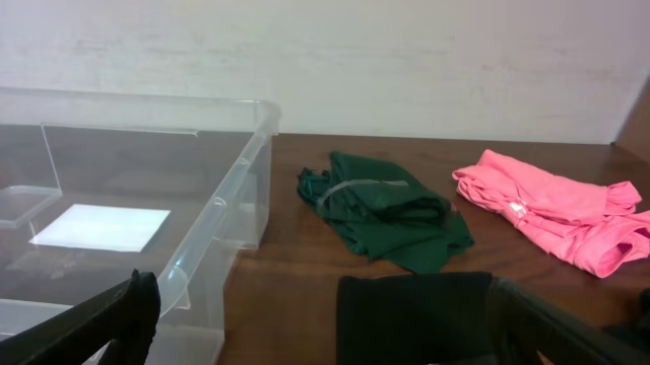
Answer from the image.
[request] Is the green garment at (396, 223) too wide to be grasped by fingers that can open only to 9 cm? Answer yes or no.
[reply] yes
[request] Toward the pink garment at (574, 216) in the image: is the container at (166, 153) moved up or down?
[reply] down
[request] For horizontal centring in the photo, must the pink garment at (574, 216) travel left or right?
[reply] left
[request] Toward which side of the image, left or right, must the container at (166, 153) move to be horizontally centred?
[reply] right
